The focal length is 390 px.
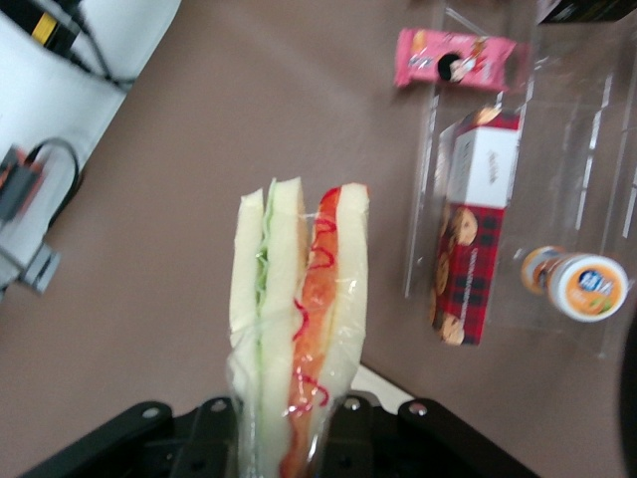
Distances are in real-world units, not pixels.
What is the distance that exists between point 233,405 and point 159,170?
0.48 meters

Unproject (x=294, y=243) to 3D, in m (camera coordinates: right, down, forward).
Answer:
(-0.010, 0.001, 0.134)

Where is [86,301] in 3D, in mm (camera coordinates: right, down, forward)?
(-355, 93, 570)

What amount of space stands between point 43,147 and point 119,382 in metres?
0.36

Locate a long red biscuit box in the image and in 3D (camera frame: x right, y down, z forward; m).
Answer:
(469, 239), at (0.145, 0.000, 0.380)

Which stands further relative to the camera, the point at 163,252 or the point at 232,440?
the point at 163,252

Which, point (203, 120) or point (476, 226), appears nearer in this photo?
point (476, 226)

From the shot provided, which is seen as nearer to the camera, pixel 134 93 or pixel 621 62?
pixel 621 62

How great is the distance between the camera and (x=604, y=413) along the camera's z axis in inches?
19.50

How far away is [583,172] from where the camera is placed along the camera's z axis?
462 mm

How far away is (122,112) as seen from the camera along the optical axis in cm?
52.6

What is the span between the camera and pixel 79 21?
1.692 ft

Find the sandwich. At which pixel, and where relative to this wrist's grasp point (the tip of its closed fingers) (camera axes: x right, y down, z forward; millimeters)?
(299,329), offset (2, -26, -37)

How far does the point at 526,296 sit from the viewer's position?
1.603 feet

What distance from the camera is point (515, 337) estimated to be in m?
0.50

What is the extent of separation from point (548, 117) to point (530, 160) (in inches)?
2.16

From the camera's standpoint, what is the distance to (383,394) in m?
0.53

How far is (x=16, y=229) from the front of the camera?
0.57 metres
